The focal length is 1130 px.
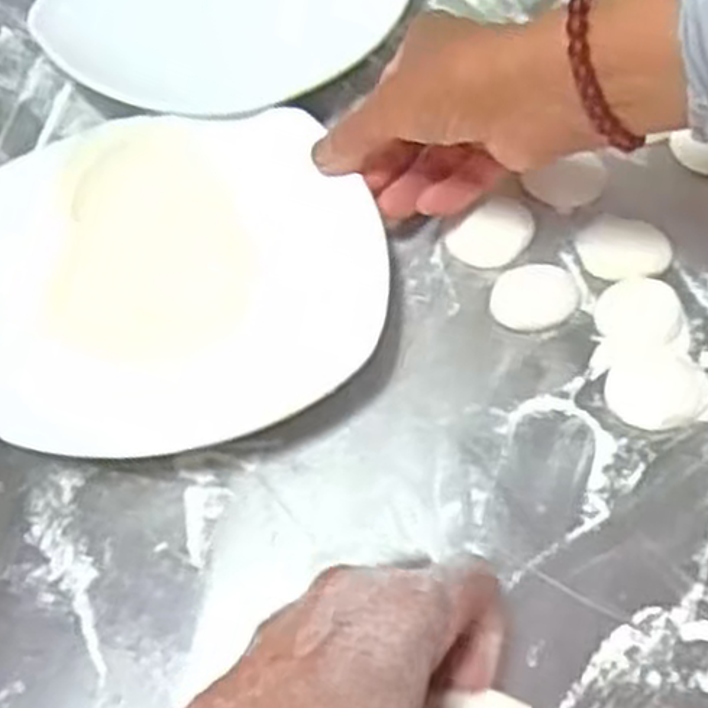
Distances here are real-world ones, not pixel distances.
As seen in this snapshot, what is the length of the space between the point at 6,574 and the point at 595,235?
11.38 inches

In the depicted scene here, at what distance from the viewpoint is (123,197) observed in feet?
1.693

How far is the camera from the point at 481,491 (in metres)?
0.447

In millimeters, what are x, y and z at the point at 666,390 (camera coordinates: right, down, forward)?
(128, 15, 460)

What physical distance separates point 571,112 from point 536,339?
106mm

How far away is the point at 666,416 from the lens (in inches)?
17.85

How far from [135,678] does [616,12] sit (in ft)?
0.970

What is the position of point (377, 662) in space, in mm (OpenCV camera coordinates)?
(7, 86, 316)

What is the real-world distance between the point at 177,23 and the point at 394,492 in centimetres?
27.5

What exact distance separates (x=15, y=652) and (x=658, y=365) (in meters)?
0.276

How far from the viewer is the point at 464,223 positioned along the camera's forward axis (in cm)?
51.4

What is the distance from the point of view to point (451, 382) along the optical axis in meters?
0.478

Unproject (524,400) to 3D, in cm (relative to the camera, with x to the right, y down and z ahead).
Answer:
(7.1, 1.9, 46.9)

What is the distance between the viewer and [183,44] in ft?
1.840

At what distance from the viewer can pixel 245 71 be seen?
54.8 cm

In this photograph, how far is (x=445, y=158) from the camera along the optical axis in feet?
1.697

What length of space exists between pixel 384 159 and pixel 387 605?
0.786ft

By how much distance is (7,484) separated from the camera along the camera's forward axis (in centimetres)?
46.4
